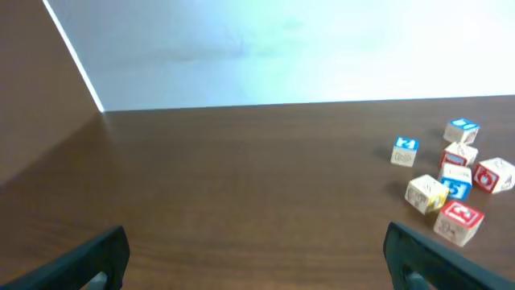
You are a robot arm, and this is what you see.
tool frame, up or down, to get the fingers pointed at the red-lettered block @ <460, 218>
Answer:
down
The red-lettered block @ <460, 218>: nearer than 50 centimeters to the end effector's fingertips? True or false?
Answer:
true
